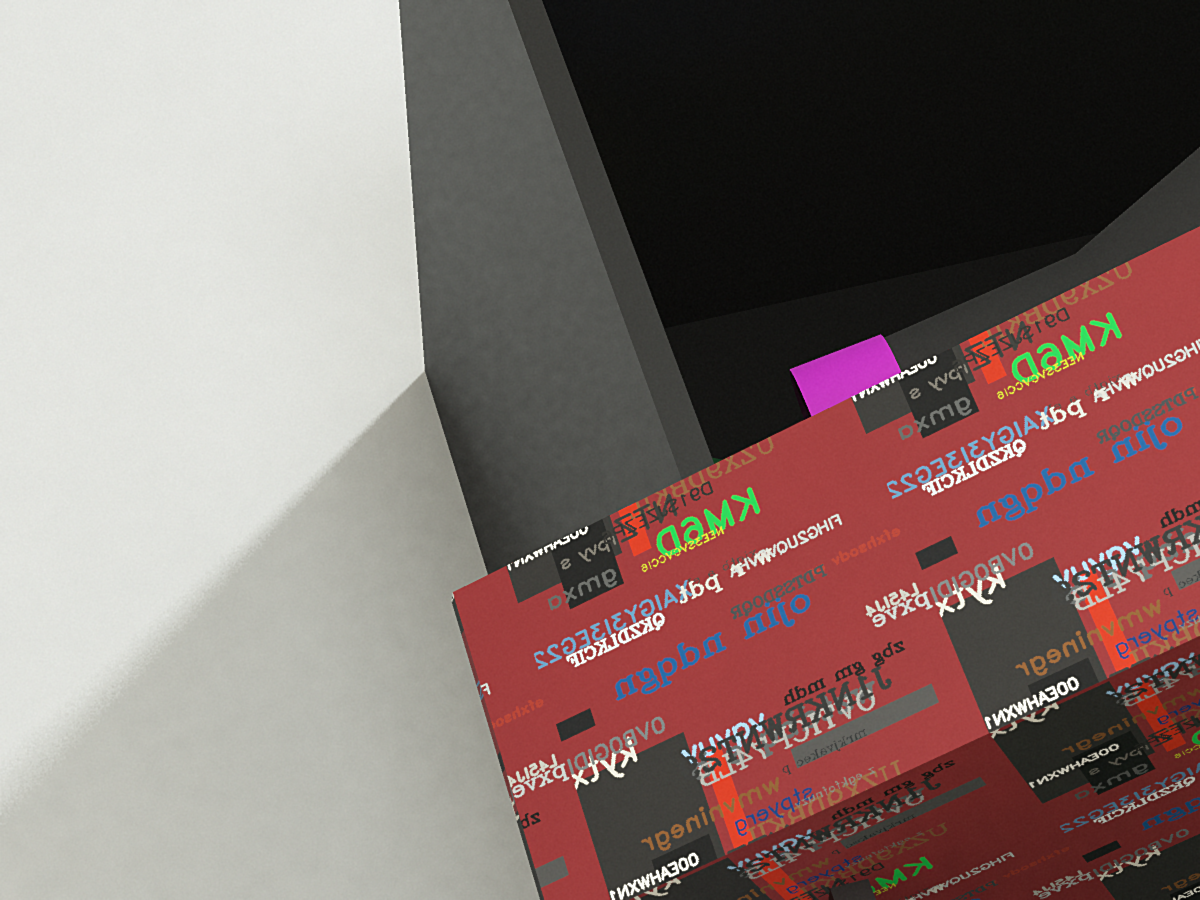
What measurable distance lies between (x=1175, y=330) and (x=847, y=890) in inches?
3.29

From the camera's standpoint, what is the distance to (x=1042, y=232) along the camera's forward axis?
0.728 m

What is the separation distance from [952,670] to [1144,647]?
0.024 m

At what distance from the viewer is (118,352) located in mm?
715

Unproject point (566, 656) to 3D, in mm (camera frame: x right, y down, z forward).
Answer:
(-4, 27, 396)

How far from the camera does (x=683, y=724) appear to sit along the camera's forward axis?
384 millimetres

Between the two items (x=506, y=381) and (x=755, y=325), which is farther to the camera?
(x=755, y=325)

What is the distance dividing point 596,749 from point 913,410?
2.39 inches

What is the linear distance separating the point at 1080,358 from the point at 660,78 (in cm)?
27.2

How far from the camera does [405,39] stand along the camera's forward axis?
24.18 inches

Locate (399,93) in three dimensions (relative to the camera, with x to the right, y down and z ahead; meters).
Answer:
(-0.051, -0.091, 0.764)

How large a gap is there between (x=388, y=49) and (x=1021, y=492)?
422mm

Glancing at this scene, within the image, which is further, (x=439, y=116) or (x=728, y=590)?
(x=439, y=116)

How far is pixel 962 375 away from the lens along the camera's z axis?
0.391 metres

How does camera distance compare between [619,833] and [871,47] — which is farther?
[871,47]

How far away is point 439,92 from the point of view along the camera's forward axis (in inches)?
22.91

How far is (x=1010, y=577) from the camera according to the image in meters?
0.375

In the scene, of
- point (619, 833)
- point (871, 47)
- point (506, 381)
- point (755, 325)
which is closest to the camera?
point (619, 833)

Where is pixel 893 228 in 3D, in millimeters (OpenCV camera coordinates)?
(70, -53, 710)

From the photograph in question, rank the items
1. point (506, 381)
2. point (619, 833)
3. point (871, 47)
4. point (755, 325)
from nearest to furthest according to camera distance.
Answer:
point (619, 833), point (506, 381), point (871, 47), point (755, 325)

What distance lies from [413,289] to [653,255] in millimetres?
67

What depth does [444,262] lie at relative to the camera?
0.632m

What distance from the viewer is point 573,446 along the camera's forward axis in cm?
51.6
